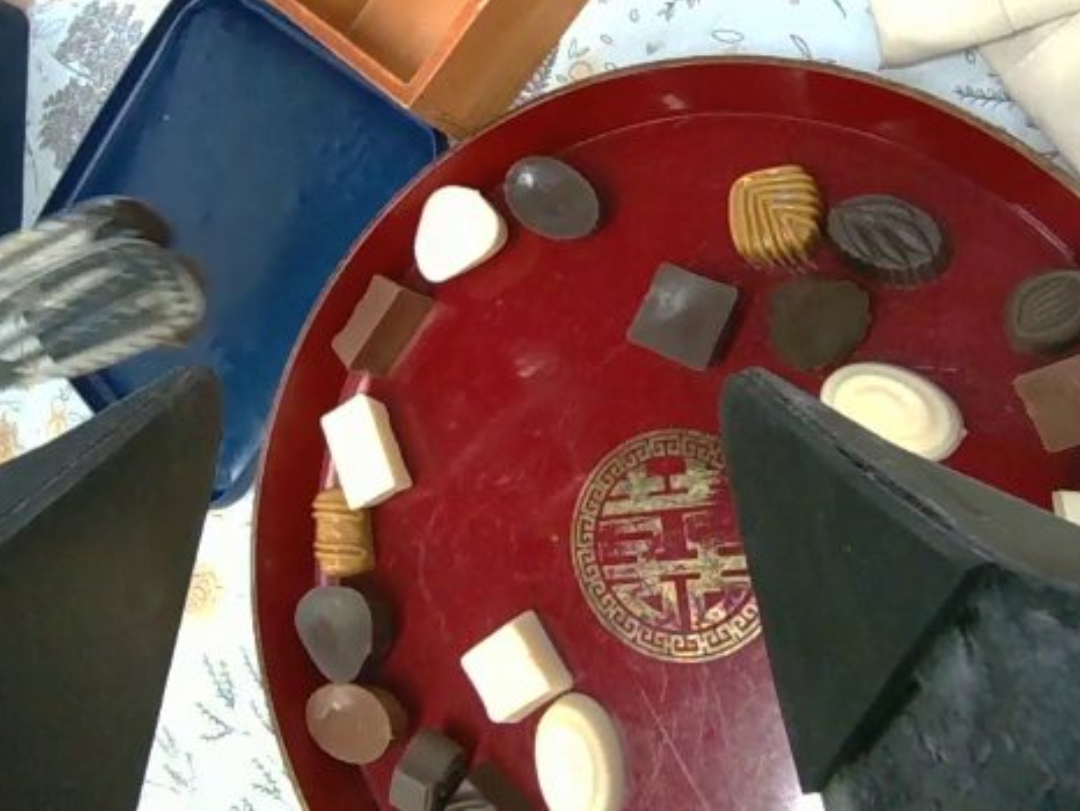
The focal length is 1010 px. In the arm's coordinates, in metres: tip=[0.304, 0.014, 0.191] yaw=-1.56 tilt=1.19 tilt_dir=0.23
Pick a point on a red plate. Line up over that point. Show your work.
Red plate: pixel (557, 427)
Where the gripper would land: (764, 464)
Offset right in the picture ≈ -0.068 m
Offset up in the picture ≈ 0.015 m
Picture right, in the arm's axes = (cos(yaw), sin(yaw)) = (cos(-1.56), sin(-1.56)) = (0.011, -1.000)
Picture up, in the arm's axes = (-sin(yaw), cos(yaw)) = (1.000, 0.011)
Move = offset right · picture right + offset up · picture up = -0.068 · (0.011, -1.000) + 0.015 · (1.000, 0.011) = (0.014, 0.068) m
Target = tip + move = (0.304, 0.014) + (0.014, 0.068) = (0.318, 0.082) m
Distance to move = √(0.014² + 0.068²) = 0.069 m
Lined up before moving (within 0.02 m)? 0.069 ≥ 0.02, so no
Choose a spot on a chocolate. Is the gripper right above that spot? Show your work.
Chocolate: pixel (893, 244)
Where the gripper would land: (764, 464)
Offset right in the picture ≈ 0.045 m
Offset up in the picture ≈ 0.060 m
Picture right, in the arm's axes = (cos(yaw), sin(yaw)) = (cos(-1.56), sin(-1.56)) = (0.011, -1.000)
Picture up, in the arm's axes = (-sin(yaw), cos(yaw)) = (1.000, 0.011)
Move = offset right · picture right + offset up · picture up = 0.045 · (0.011, -1.000) + 0.060 · (1.000, 0.011) = (0.060, -0.044) m
Target = tip + move = (0.304, 0.014) + (0.060, -0.044) = (0.364, -0.030) m
Distance to move = √(0.060² + (-0.044)²) = 0.074 m
Lined up (within 0.02 m)? 0.074 ≥ 0.02, so no
